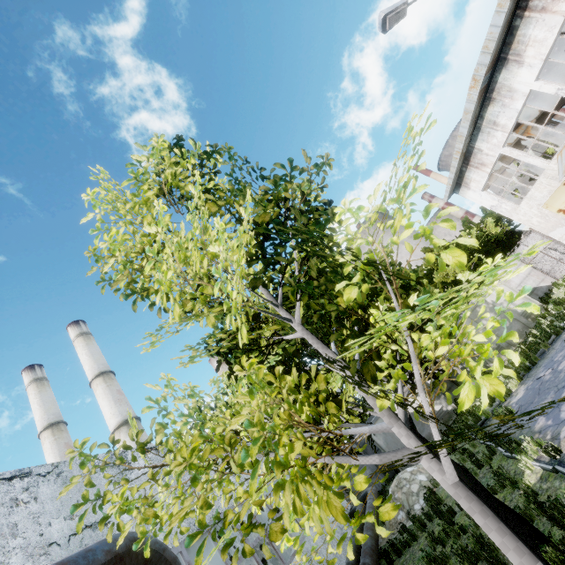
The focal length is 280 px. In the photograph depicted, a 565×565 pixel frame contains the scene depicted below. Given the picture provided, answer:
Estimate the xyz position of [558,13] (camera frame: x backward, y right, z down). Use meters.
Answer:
(-11.52, 11.25, -10.97)

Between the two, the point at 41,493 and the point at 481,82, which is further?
the point at 481,82

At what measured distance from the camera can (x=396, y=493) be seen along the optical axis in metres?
14.0

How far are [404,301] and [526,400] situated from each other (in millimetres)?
12837

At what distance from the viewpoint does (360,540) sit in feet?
8.11

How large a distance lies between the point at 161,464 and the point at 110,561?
6.03ft

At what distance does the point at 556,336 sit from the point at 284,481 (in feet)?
58.0

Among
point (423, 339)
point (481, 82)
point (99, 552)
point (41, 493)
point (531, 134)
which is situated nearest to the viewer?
point (423, 339)

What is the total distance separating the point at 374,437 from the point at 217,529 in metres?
12.7

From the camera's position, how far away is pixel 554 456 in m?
7.37

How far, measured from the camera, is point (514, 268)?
23578mm

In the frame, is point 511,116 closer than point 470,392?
No

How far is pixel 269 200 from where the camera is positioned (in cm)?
417

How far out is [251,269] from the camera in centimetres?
410

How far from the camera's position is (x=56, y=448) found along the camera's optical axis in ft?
89.5

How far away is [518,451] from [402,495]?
706 cm

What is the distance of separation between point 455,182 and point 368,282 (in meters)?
22.0

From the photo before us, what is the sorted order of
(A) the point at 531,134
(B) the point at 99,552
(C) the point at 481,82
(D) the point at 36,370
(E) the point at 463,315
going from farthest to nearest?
(D) the point at 36,370 → (A) the point at 531,134 → (C) the point at 481,82 → (B) the point at 99,552 → (E) the point at 463,315

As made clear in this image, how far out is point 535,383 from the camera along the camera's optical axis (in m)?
12.0

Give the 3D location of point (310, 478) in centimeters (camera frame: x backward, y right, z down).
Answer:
(-250, 25, 174)

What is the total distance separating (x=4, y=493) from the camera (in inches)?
208

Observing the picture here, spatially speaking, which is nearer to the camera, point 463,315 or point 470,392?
point 470,392

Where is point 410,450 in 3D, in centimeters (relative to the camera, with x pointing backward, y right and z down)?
(-312, 142, 186)
